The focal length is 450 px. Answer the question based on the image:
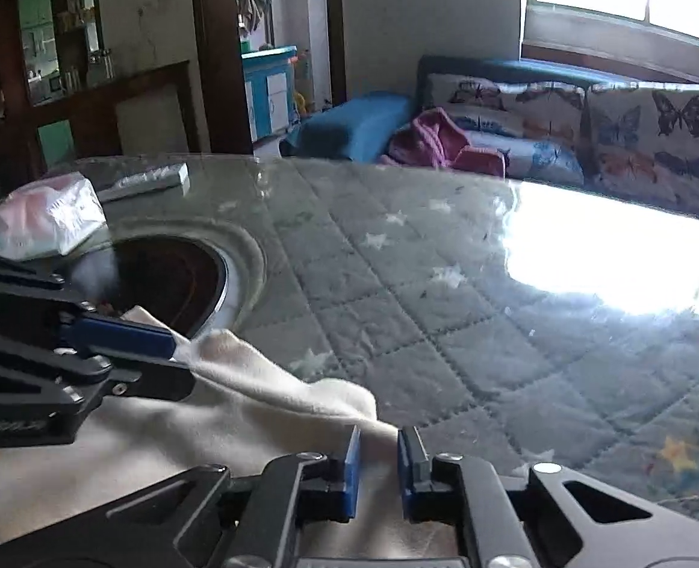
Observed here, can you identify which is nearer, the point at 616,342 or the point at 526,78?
the point at 616,342

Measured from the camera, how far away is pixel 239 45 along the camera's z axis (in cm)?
223.9

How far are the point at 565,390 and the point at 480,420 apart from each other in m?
0.052

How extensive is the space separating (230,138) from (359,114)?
1336mm

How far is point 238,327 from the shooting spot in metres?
0.271

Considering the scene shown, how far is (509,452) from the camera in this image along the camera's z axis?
18.0 cm

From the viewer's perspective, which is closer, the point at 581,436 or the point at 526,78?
the point at 581,436

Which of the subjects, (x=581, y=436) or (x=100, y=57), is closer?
(x=581, y=436)

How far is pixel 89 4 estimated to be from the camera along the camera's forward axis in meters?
2.368

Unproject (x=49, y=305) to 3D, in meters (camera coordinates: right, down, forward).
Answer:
(-0.134, 0.006, 0.166)

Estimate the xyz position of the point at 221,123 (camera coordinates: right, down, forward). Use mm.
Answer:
(-731, -916, 2360)

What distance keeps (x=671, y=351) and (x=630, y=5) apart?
8.411 ft

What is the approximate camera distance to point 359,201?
0.424 meters

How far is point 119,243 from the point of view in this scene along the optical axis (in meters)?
0.405

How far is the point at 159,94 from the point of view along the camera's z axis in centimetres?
226.2

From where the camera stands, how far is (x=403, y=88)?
1844mm

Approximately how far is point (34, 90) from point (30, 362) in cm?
489.3
